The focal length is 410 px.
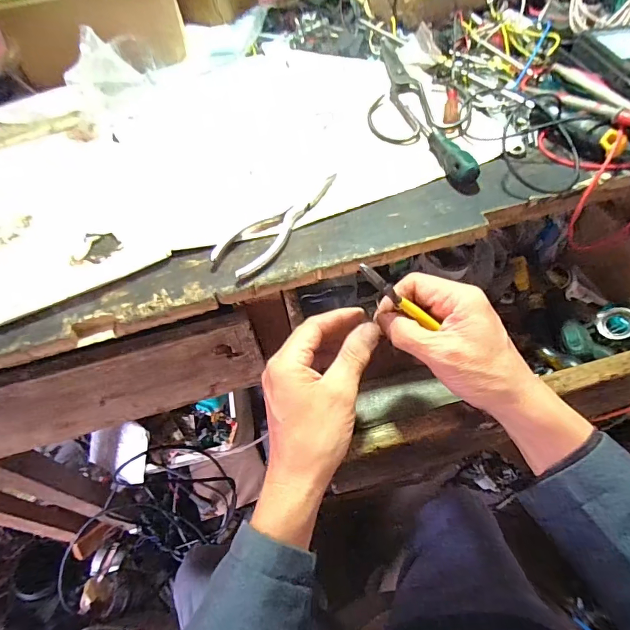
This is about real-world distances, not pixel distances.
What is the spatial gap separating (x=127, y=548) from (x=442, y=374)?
3.029 feet

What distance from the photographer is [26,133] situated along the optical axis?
0.513m

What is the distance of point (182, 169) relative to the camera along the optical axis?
1.421 feet

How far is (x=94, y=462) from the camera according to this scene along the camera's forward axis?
80.5cm

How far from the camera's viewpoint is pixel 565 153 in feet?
1.346

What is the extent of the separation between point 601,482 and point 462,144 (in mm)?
330

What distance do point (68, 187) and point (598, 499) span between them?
0.545 meters

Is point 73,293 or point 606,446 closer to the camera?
point 606,446

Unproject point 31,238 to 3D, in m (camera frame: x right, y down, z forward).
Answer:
(-0.272, -0.073, 0.389)

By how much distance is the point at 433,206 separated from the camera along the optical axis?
0.379m

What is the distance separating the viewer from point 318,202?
0.387 metres

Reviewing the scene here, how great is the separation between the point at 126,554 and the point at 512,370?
954 millimetres

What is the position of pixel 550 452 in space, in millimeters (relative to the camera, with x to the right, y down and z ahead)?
(170, 99, 292)

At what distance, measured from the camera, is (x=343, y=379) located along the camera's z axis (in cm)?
29.1

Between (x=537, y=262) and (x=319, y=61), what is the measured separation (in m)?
0.385

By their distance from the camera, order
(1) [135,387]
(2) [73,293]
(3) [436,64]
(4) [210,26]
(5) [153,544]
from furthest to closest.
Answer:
(5) [153,544], (4) [210,26], (3) [436,64], (1) [135,387], (2) [73,293]

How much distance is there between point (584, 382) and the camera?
350 millimetres

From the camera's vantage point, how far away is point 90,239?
1.251ft

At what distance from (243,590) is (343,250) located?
259 mm

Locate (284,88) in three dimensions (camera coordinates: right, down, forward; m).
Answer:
(-0.037, -0.279, 0.500)

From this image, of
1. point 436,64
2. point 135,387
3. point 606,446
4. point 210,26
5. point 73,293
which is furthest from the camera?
point 210,26

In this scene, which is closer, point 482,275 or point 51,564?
point 482,275

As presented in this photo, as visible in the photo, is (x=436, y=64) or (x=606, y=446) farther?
(x=436, y=64)
